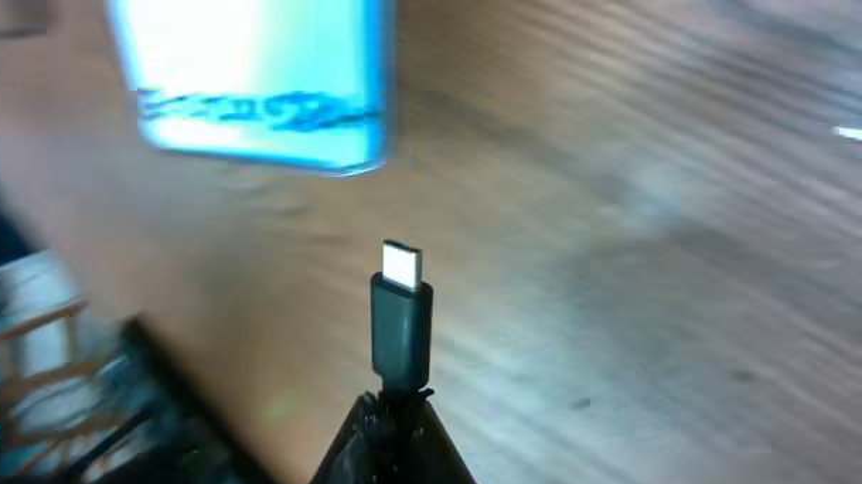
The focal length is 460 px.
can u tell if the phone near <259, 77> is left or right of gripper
Left
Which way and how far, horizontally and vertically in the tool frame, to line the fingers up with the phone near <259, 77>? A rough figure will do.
Left: 3 cm and up: 6 cm
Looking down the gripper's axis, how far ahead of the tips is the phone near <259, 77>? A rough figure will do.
About 4 cm
